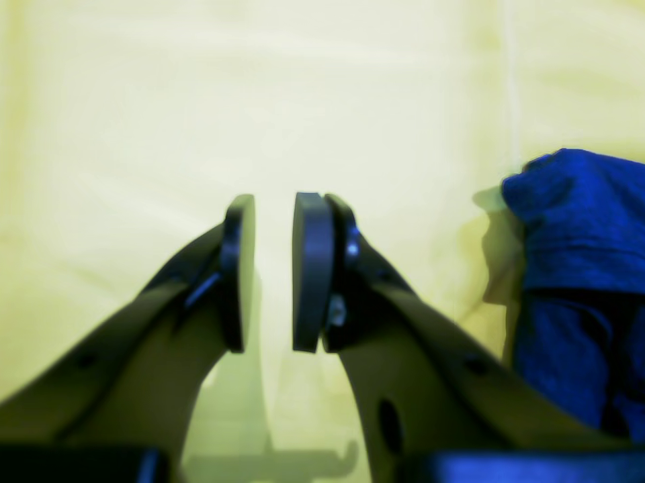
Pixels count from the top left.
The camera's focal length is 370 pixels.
Q1. Is the spot at pixel (491, 248) more distant from the camera than 30cm? (yes/no)
A1. no

Q2. Is the spot at pixel (100, 182) more distant from the camera than 9cm? (yes/no)
A2. yes

Q3. Is the spot at pixel (224, 52) more distant from the camera than 8.4cm? (yes/no)
A3. yes

